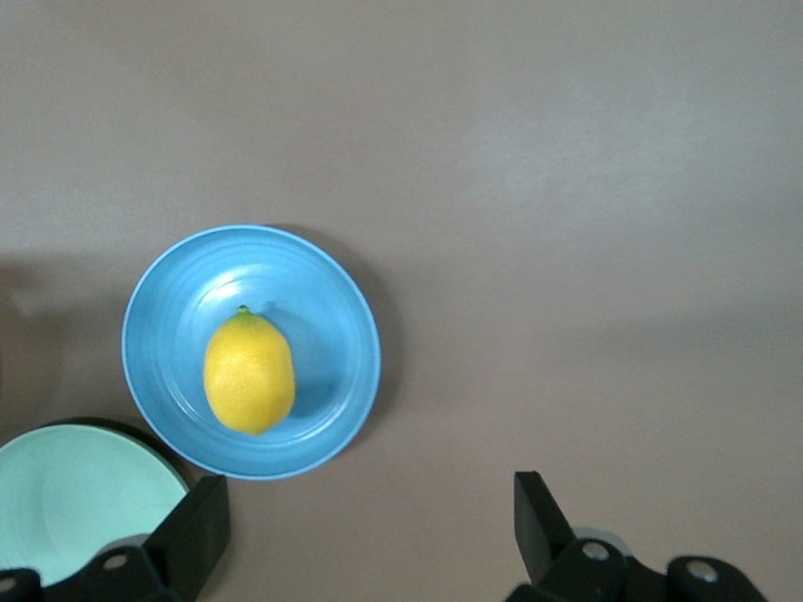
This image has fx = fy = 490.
Q1. Would the gripper still be short of the green plate @ (84, 488) after advancing 0.1 m in the direction it points? Yes or no?
A1. yes

Q2. To aim at the green plate @ (84, 488), must I shift up or down in what my camera sees?
A2. down

Q3. Can you tell which is nearer the fingertips, the blue plate @ (264, 269) or the lemon?
A3. the lemon

Q4. What's the horizontal offset of the green plate @ (84, 488) from the tool tip in this view? No need to be exact.
A4. 0.25 m left

